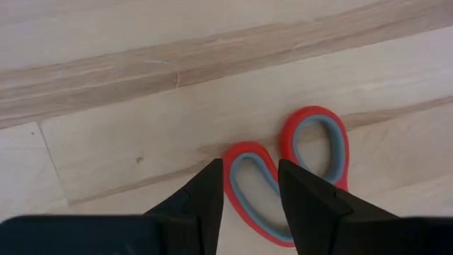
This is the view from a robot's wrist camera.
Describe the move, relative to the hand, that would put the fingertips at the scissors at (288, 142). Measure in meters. right by 0.025 m, up by 0.001 m, forward by 0.026 m
